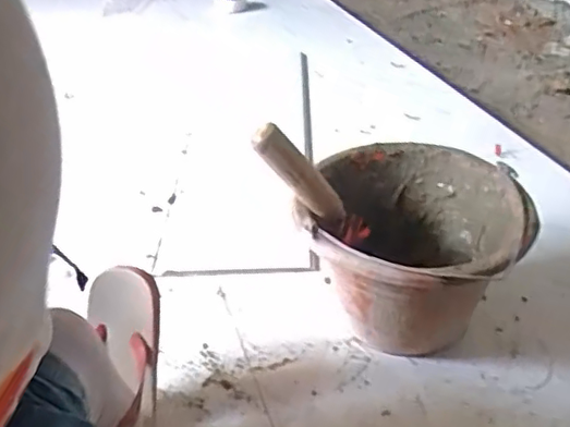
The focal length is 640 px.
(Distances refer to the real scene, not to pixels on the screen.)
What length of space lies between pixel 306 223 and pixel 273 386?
0.19 metres

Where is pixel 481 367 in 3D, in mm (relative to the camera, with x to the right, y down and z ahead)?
(222, 175, 719)

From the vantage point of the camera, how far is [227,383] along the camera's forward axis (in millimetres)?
719

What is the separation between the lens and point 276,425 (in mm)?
669

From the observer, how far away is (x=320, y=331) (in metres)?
0.78

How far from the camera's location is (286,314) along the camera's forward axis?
0.81 meters

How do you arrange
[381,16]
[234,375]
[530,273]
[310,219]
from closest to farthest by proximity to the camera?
1. [310,219]
2. [234,375]
3. [530,273]
4. [381,16]

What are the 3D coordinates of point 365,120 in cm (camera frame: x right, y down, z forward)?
(16.6, -19.1, 131.6)

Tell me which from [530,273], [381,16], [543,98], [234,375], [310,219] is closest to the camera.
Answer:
[310,219]

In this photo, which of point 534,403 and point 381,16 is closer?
point 534,403

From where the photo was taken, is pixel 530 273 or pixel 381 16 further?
pixel 381 16

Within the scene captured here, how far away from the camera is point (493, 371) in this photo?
711 millimetres

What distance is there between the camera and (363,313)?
712 mm

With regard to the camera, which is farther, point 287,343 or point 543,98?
point 543,98

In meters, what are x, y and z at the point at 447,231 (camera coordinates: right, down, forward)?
(0.208, 0.023, 0.816)

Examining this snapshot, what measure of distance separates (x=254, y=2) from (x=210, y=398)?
1659 millimetres

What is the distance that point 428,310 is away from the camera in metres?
0.70

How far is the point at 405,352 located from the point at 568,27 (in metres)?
1.53

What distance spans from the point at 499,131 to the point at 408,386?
2.312 ft

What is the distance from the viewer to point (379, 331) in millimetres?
720

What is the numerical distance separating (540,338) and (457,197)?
0.20 m

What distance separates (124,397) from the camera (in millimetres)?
613

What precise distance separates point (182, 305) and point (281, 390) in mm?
195
